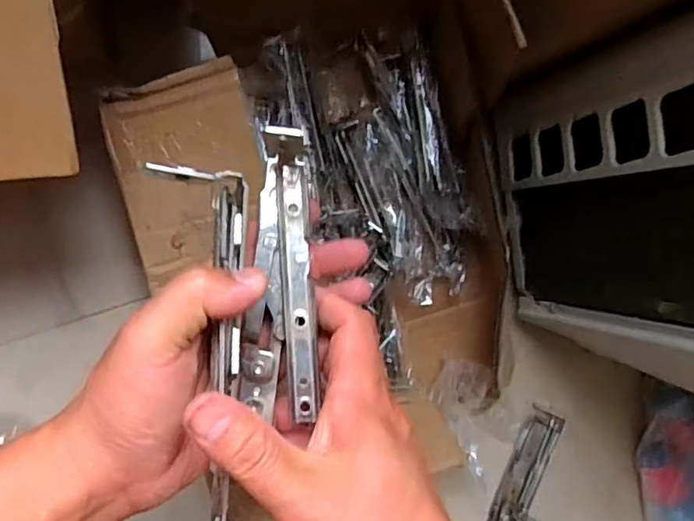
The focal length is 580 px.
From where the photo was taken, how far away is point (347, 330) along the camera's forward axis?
301 millimetres

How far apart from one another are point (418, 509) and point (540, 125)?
471 mm

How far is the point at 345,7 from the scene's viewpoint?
612 mm

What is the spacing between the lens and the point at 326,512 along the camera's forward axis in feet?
0.778

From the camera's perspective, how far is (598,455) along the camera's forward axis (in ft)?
2.521

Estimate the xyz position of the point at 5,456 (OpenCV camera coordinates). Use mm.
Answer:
(-156, 90, 253)

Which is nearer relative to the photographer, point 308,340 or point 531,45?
point 308,340

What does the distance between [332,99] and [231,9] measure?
0.498 ft

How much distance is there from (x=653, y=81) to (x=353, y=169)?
0.299 meters

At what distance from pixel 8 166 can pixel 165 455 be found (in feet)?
0.784

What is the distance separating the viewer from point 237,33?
592mm

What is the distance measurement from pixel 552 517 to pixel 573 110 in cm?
50.8

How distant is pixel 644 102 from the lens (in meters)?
0.483

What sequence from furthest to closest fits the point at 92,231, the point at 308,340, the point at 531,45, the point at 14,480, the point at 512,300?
the point at 512,300 > the point at 92,231 > the point at 531,45 > the point at 308,340 > the point at 14,480

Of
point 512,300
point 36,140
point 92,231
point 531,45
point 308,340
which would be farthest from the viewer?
point 512,300

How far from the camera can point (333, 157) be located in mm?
645

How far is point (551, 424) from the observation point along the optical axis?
726mm

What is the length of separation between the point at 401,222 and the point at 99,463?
455 millimetres

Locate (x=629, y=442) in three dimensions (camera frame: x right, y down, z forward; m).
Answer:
(0.360, 0.232, 0.771)

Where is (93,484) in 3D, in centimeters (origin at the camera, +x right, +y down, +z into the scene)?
(-11.5, 10.2, 25.5)

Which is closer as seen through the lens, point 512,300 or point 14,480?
point 14,480

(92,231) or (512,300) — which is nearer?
(92,231)

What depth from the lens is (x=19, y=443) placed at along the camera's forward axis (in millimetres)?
256
